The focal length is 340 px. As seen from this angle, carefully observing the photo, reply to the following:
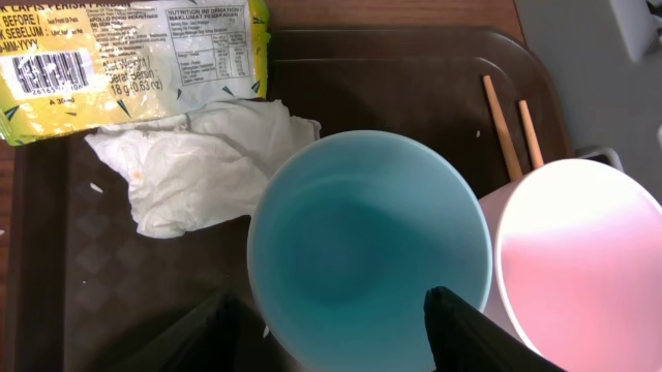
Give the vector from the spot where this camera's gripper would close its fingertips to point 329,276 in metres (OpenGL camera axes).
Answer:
(-0.001, -0.010, -0.070)

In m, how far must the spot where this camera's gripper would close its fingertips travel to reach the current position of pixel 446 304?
0.032

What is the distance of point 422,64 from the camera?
0.217 metres

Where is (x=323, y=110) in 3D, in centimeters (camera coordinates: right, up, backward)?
(-0.6, 4.5, -19.9)

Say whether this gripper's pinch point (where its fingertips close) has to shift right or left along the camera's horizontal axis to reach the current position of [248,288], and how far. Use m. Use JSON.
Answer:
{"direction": "left", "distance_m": 0.042}

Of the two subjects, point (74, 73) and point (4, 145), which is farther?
point (4, 145)

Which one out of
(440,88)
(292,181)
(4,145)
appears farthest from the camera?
(440,88)

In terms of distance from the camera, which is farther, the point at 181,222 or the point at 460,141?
the point at 460,141

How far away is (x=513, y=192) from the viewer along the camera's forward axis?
0.115m

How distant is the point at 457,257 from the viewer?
0.371 feet

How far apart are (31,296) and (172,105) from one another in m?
0.108

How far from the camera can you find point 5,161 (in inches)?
6.47

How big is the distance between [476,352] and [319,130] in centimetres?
14.6

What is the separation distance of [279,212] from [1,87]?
131 mm

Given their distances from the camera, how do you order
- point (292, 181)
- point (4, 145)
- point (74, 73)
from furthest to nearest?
point (4, 145)
point (74, 73)
point (292, 181)

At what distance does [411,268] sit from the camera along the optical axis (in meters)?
0.136

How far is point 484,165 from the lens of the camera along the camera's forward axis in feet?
0.682

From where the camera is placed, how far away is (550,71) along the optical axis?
0.223 metres

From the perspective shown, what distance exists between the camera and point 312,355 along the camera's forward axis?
9.3 centimetres

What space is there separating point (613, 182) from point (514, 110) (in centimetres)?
10.9

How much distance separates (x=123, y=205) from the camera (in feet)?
0.552

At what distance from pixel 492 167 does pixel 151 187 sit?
0.632 feet

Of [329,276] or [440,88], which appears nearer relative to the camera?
[329,276]

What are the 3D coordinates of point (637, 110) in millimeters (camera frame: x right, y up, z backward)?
(162, 41, -178)

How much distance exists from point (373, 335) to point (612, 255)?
0.331 feet

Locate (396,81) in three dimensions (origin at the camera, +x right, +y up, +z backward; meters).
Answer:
(0.039, 0.067, -0.211)

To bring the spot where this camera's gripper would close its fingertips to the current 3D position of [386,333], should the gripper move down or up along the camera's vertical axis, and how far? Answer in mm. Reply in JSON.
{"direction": "down", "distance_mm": 18}
